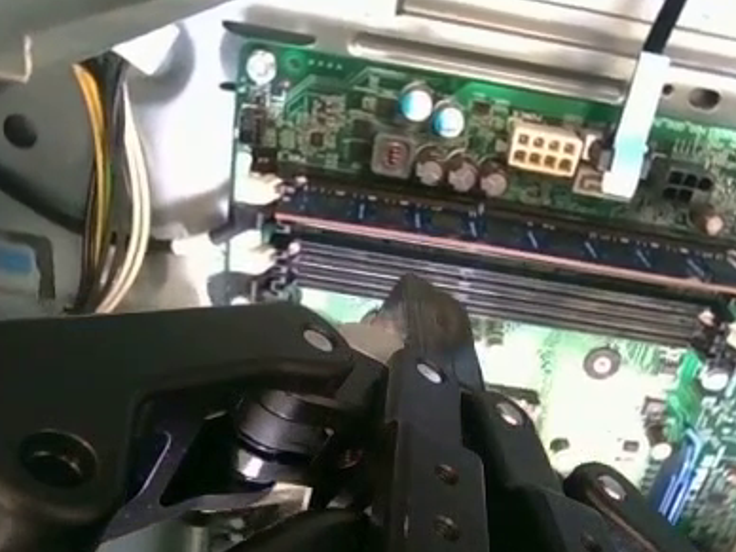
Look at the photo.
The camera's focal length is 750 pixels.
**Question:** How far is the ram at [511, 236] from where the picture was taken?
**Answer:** 199mm.

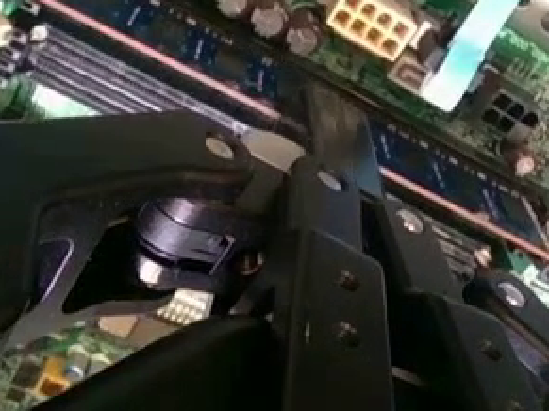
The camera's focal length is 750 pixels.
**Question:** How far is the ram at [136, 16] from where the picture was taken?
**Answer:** 154mm.

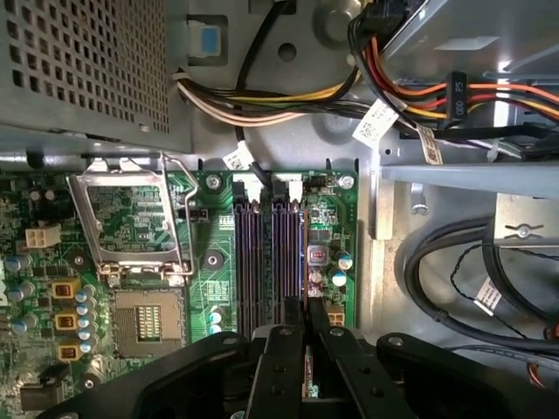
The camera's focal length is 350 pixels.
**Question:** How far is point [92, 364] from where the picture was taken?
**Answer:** 199mm.

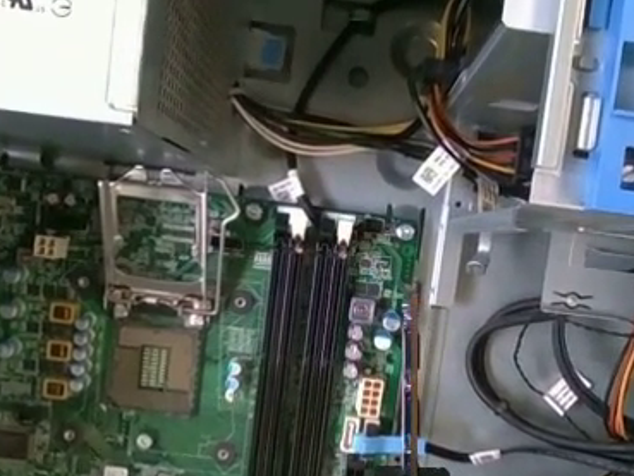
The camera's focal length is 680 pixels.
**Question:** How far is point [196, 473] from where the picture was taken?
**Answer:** 327mm.

